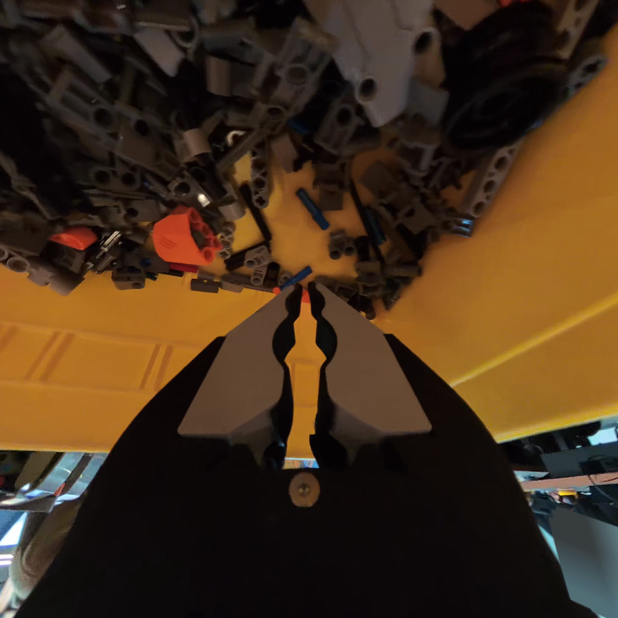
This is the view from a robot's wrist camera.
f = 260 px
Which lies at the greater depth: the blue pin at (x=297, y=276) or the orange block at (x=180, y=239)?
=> blue pin
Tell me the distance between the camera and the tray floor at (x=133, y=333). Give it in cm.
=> 14.1
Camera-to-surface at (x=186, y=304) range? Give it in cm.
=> 15.7
